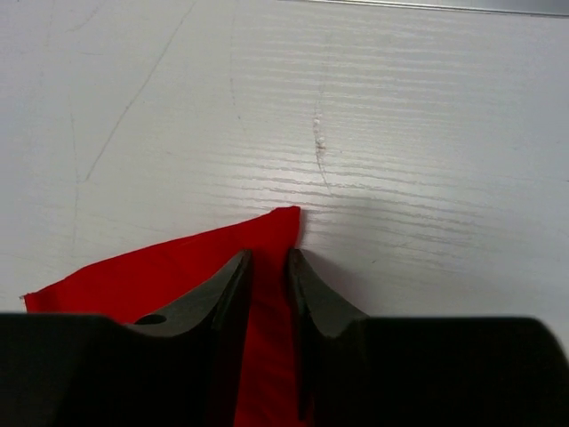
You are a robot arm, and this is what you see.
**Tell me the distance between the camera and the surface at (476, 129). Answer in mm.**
About 141 millimeters from the camera.

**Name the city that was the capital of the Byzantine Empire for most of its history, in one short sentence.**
Constantinople was the capital of the Byzantine Empire for most of its history.

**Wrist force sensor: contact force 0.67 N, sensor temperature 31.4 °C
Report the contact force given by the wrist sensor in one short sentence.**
The contact force is 0.67 N.

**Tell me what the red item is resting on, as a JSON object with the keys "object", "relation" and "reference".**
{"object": "red fabric", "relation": "on", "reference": "pale scuffed surface"}

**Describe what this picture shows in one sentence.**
Dark gripper fingers are at a piece of red fabric on a scuffed, pale surface, with a metallic strip along the top edge.

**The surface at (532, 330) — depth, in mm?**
The surface at (532, 330) sits about 33 millimeters away.

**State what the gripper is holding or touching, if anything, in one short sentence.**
The gripper appears to be pinching a piece of red fabric.

